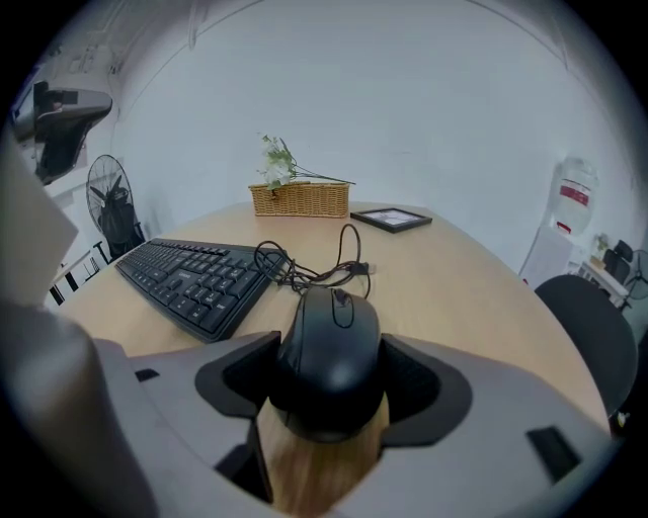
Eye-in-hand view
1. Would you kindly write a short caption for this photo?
A gripper reaches around a black mouse on a light wooden table, with office items set out against a pale wall.
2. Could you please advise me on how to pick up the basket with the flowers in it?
Please hold the basket gently by its woven sides and keep it level, taking care not to knock or crush the flowers.
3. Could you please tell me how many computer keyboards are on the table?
There is one keyboard on the table.
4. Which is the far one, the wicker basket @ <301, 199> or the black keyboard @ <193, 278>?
The wicker basket
